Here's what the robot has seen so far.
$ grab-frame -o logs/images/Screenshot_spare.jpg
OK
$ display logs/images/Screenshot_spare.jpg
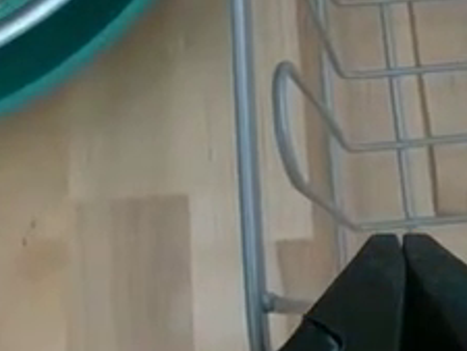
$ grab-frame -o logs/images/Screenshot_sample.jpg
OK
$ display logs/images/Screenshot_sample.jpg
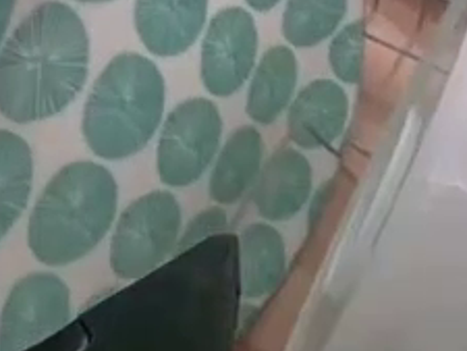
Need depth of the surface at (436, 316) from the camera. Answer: 113 millimeters
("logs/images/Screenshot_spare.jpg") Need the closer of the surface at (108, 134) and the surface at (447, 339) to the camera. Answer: The surface at (447, 339)
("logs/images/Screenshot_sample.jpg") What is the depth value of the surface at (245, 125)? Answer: 269 millimeters
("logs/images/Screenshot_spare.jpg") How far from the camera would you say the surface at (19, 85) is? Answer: 229 millimeters
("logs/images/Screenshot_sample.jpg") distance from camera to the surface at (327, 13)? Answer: 279 millimeters
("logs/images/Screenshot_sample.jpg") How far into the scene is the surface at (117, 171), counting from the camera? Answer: 221 millimeters
